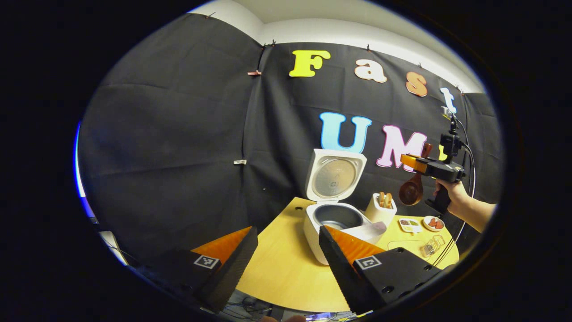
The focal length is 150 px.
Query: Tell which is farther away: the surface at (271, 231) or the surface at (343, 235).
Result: the surface at (271, 231)
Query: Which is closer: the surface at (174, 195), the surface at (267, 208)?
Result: the surface at (174, 195)
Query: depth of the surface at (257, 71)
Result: 86.5 centimeters
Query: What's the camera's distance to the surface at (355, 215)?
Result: 51.6 centimeters
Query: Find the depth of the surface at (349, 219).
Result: 53.7 centimeters
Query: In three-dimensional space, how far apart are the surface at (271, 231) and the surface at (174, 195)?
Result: 49.6 centimeters
